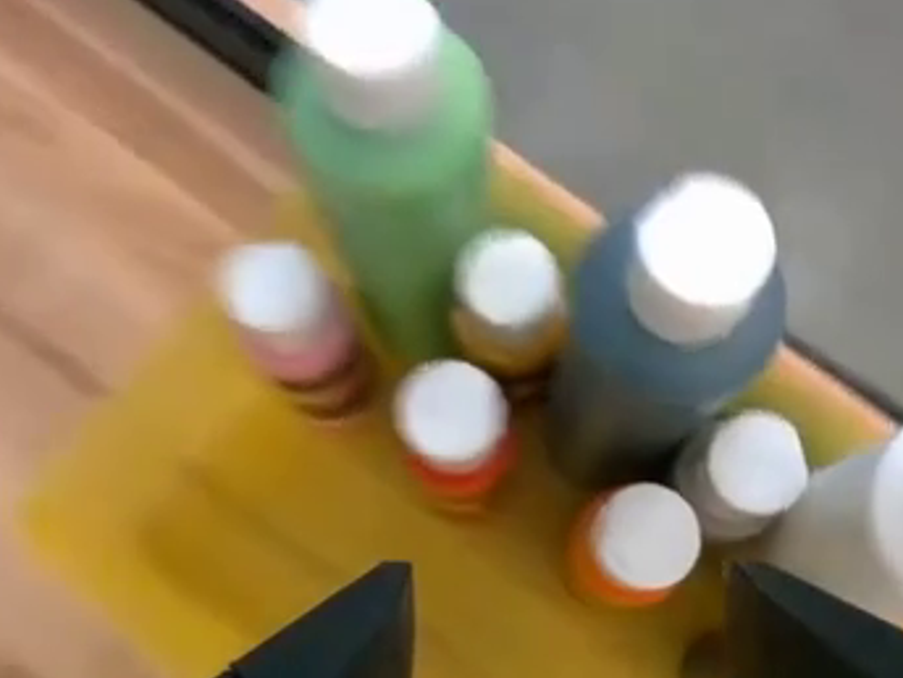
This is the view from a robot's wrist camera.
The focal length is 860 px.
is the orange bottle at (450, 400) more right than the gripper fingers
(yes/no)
no
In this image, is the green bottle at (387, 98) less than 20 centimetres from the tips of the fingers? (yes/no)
yes
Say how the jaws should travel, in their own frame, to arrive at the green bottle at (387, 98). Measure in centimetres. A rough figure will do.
The gripper should go 4 centimetres to the left, 6 centimetres up and 10 centimetres forward.
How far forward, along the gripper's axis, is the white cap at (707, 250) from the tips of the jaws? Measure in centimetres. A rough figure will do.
The white cap at (707, 250): 7 centimetres.
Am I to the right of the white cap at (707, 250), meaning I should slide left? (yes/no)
no
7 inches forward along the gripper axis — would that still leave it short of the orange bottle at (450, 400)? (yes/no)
no
